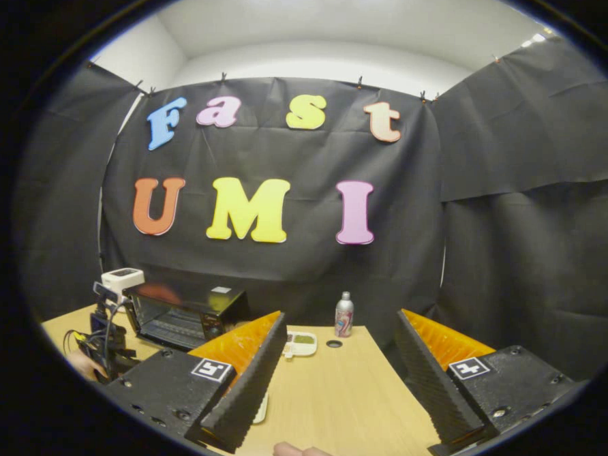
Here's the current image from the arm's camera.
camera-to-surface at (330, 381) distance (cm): 42
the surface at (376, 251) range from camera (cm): 93
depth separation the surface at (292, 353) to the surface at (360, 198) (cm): 38
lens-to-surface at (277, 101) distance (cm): 97
